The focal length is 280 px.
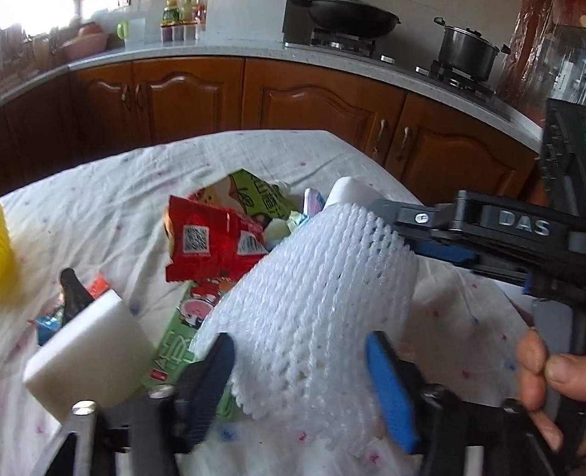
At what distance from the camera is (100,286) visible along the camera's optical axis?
0.530 feet

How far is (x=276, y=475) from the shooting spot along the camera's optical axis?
0.11m

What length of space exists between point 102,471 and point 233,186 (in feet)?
0.73

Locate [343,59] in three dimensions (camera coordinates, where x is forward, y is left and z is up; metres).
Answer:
(0.619, -0.126, 0.463)

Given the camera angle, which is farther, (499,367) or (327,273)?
(499,367)

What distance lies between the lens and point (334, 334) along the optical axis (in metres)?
0.10

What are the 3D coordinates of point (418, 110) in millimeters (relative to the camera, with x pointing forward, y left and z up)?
(648, -330, 348)

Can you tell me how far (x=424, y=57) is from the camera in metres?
0.93

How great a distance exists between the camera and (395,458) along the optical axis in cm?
12.3

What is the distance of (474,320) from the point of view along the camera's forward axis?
0.21 meters

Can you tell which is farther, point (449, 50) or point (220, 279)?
point (449, 50)

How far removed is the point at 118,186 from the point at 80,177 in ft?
0.28

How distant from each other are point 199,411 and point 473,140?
0.84 meters

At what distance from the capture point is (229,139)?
38.2cm

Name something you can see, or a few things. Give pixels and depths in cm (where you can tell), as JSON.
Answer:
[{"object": "white foam fruit net", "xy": [312, 312]}, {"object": "red snack packet", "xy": [206, 243], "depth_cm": 16.3}, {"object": "green drink pouch", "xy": [257, 197], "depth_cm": 25.0}, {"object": "white foam block", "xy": [86, 357], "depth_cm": 10.5}]

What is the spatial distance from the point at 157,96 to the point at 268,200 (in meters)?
0.86

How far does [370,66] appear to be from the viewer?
1.999 ft

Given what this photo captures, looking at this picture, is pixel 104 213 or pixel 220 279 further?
pixel 104 213
